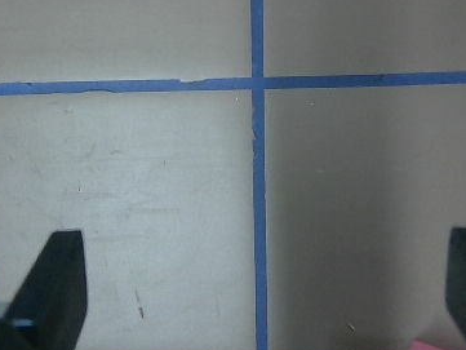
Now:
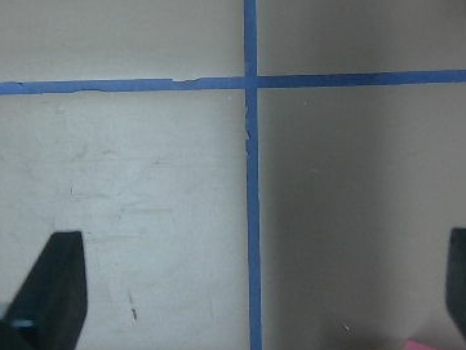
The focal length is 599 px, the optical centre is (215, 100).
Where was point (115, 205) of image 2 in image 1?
[123, 205]
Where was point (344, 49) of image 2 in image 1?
[350, 50]
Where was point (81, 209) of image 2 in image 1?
[89, 208]
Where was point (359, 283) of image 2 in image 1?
[365, 283]
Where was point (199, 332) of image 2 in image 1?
[206, 331]
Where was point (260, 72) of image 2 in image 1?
[266, 74]
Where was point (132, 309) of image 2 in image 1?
[139, 308]
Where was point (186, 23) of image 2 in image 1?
[194, 24]
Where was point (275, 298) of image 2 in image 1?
[282, 298]
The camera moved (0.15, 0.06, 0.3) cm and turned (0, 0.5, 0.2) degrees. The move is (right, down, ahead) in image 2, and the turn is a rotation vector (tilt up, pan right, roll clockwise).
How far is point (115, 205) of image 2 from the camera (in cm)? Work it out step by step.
In image 1: (123, 205)
Lens distortion: small
Corrected for the turn = (123, 205) rotated by (0, -0.5, -0.2) degrees = (118, 205)
Disparity in x = 118 - 115 = 3 px, too small to triangulate
Depth ≈ 49.3 cm
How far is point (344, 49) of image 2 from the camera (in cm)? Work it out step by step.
In image 1: (350, 50)
Lens distortion: small
Corrected for the turn = (350, 50) rotated by (0, -0.5, -0.2) degrees = (344, 50)
Disparity in y = 50 - 49 = 1 px, too small to triangulate
Depth ≈ 47.7 cm
